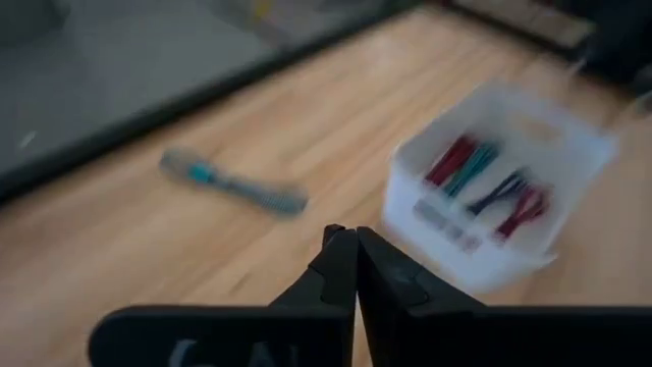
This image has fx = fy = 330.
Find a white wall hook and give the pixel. I don't see the white wall hook anywhere in the frame.
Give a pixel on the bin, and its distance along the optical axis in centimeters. (500, 199), 36.2 cm
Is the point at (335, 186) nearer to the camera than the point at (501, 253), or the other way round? Pretty sure it's the point at (501, 253).
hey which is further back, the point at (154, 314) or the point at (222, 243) That would be the point at (222, 243).
